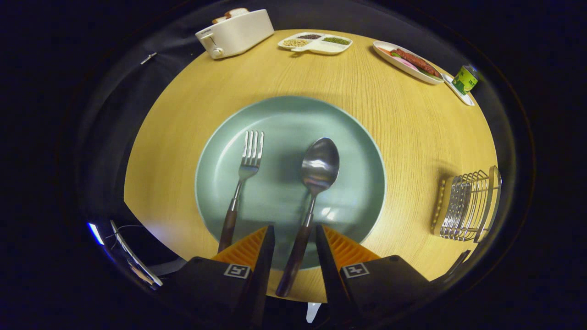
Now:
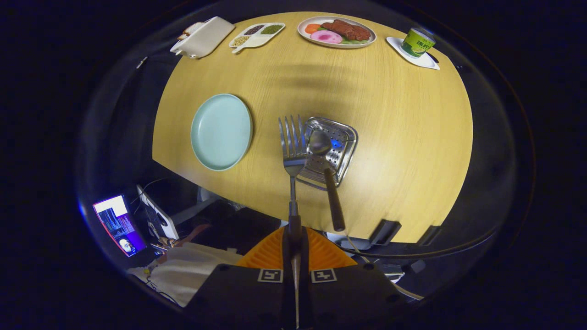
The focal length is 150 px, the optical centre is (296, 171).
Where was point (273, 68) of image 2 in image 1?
[369, 83]
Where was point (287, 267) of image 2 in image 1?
on the gripper
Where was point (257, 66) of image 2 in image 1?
[341, 75]
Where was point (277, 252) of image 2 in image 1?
on the gripper
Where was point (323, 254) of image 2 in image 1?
on the gripper
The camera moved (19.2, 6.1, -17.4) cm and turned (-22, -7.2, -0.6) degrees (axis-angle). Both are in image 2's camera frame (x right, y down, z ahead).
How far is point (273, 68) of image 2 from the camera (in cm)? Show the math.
Match in image 1: (369, 83)
Lens distortion: too large to triangulate
Depth by eye ≈ 26.6 cm
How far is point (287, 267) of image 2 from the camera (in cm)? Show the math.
Match in image 1: it moves with the camera, so can't triangulate
Depth by eye ≈ 7.2 cm
